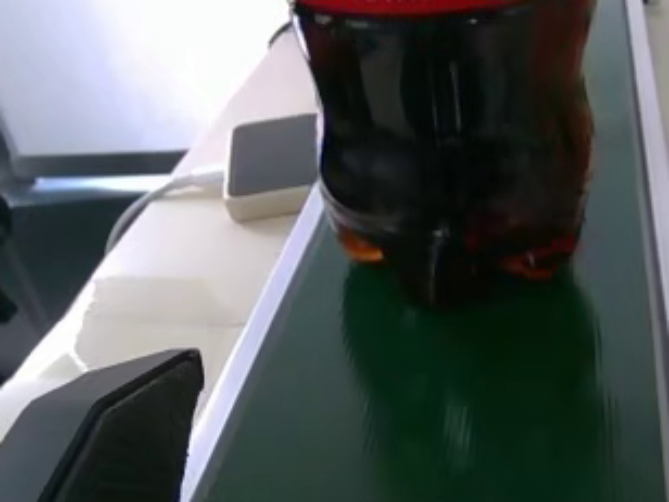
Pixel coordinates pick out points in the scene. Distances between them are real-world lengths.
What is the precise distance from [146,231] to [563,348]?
0.865ft

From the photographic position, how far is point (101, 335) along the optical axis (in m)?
0.333

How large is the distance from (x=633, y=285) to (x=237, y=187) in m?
0.238

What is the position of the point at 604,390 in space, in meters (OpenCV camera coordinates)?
(0.049, 0.025, 0.152)

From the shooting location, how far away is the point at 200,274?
35.5cm

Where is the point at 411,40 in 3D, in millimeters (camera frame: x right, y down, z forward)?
(13, -36, 149)

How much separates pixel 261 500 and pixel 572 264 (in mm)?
86

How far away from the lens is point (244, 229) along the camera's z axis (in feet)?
1.243

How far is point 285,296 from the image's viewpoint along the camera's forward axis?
0.631 ft

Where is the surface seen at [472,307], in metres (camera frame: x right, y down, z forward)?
(0.029, 0.012, 0.178)

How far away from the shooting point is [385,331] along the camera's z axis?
0.176m

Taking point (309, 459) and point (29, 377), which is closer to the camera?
point (309, 459)

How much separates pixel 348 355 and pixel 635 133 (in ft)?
0.383

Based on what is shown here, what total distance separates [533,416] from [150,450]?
0.083 m

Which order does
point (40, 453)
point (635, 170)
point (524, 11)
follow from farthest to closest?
point (635, 170), point (524, 11), point (40, 453)

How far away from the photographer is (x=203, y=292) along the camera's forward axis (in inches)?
13.56

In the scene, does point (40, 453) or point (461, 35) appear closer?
point (40, 453)

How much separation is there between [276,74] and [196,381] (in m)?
0.453

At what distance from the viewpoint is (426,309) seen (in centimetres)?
17.9

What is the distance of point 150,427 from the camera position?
0.085 metres

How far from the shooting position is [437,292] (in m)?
0.174

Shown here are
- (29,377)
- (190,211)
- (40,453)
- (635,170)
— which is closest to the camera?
(40,453)

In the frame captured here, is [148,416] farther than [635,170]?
No
